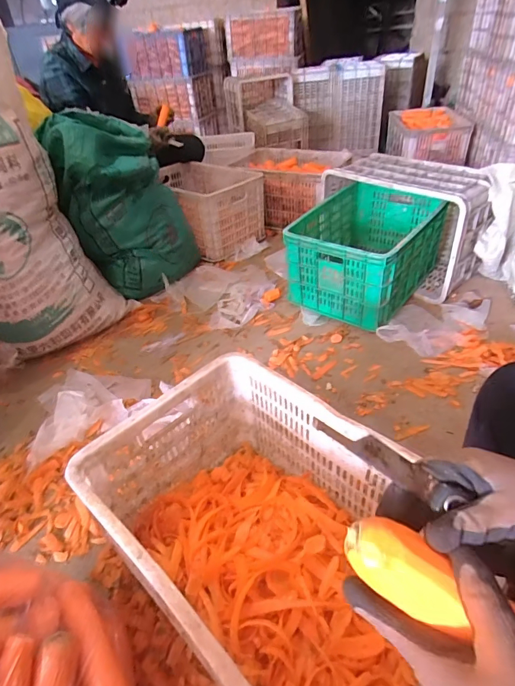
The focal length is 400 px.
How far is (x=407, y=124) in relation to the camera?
7.952 ft

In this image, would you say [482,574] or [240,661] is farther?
[240,661]

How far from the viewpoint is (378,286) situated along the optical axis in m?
1.100

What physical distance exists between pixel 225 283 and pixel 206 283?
0.230 ft

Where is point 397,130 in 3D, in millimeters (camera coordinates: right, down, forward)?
(857, -1303, 2459)

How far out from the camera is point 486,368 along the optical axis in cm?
102.9

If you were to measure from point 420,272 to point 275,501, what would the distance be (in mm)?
961

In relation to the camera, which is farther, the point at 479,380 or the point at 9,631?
the point at 479,380

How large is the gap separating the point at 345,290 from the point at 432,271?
41.4 cm

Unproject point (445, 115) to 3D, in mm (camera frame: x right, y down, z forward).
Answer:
(1056, -1282, 2257)

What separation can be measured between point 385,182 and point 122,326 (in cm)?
96.8

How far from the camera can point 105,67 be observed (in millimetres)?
1654

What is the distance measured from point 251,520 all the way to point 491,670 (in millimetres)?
517

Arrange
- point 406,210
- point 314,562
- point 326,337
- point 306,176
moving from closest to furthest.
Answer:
1. point 314,562
2. point 326,337
3. point 406,210
4. point 306,176

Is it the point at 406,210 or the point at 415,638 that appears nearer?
the point at 415,638

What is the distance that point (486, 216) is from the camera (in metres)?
1.210

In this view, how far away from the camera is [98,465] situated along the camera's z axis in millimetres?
629

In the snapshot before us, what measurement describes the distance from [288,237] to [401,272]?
352 mm

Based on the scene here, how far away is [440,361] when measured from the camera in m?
1.086

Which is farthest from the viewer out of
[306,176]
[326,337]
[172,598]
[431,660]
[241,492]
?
[306,176]

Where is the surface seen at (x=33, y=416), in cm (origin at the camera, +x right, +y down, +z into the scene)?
(-57.9, 18.9, 103.7)

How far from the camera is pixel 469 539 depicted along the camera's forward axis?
28.5cm

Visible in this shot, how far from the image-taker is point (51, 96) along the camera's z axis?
60.83 inches
